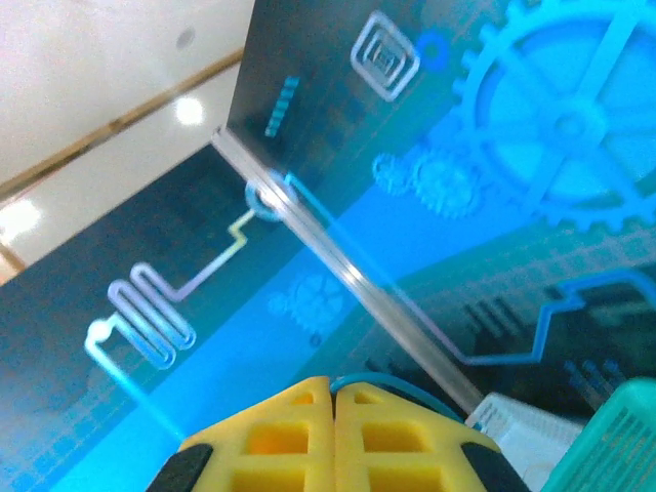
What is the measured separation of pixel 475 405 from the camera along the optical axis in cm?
98.5

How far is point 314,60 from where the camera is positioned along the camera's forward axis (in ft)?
2.071

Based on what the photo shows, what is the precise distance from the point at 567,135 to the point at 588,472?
1.552ft

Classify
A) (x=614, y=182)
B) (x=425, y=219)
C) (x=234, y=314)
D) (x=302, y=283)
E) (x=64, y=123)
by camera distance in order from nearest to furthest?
(x=614, y=182) < (x=425, y=219) < (x=234, y=314) < (x=302, y=283) < (x=64, y=123)

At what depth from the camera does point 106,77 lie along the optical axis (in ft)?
7.022

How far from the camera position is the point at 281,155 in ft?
2.878

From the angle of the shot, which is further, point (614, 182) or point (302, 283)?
point (302, 283)

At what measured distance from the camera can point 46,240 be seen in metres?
2.308

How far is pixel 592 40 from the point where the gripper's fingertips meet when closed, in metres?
0.445

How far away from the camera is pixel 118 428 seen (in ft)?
2.440

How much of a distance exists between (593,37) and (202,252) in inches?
29.95

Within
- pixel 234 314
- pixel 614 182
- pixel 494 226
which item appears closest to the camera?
pixel 614 182

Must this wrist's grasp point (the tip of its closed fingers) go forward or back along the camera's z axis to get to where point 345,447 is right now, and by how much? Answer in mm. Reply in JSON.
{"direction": "back", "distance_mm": 31}

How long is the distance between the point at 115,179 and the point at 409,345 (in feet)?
7.565

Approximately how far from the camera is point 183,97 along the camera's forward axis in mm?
2843

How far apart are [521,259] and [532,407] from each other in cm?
43.1

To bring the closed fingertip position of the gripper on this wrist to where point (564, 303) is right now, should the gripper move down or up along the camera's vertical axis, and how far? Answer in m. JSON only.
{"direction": "down", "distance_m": 0.048}

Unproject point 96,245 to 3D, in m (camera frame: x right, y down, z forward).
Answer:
(-0.472, -0.010, 0.809)

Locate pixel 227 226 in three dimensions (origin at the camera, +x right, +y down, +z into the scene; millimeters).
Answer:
(-233, -55, 915)

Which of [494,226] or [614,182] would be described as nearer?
[614,182]

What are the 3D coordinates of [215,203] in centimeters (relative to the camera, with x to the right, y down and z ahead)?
(-26.1, -10.7, 92.0)

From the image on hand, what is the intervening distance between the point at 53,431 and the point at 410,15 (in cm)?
87.8

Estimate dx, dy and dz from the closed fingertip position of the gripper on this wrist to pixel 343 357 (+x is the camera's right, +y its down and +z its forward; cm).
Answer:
(3.2, 21.3, 83.6)

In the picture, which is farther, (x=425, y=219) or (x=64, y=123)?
(x=64, y=123)

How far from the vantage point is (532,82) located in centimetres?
43.9

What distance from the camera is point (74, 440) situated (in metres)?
0.717

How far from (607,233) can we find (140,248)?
0.817m
